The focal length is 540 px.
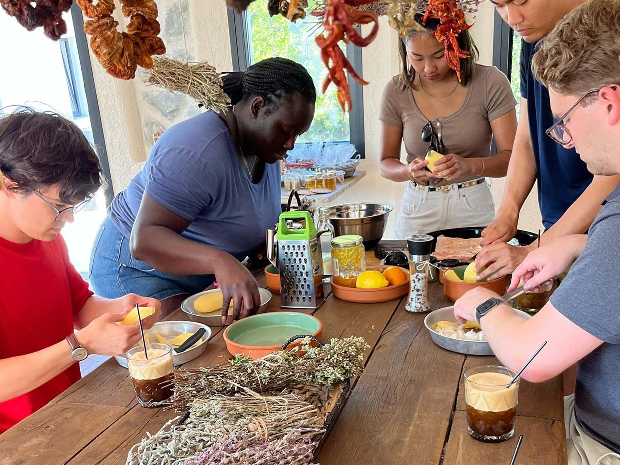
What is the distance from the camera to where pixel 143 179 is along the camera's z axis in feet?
7.25

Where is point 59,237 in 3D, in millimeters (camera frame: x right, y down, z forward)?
(-858, 17, 1842)

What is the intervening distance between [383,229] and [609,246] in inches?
58.6

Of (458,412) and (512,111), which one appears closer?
(458,412)

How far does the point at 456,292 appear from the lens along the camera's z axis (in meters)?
1.81

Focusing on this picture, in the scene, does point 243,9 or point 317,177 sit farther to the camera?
point 317,177

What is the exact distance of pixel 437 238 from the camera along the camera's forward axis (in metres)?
2.37

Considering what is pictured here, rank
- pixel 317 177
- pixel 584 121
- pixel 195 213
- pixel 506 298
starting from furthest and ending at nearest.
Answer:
1. pixel 317 177
2. pixel 195 213
3. pixel 506 298
4. pixel 584 121

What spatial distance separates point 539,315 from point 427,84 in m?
1.99

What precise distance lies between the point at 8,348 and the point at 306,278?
36.5 inches

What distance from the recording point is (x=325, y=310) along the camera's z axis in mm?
1847

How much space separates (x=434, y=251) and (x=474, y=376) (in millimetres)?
974

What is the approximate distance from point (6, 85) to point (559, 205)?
500cm

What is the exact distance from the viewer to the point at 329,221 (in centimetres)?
234

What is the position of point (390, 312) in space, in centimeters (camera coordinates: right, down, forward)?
(27, 27, 180)

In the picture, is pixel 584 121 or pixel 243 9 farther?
pixel 584 121

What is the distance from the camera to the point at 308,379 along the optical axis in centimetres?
121

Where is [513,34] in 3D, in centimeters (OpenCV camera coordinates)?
(156, -152, 414)

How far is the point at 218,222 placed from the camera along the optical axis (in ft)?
7.06

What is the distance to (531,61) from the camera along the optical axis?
53.4 inches

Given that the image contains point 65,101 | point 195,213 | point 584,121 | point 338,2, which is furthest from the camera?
point 65,101

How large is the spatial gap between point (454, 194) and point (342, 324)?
1439mm

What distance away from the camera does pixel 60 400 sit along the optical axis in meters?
1.38
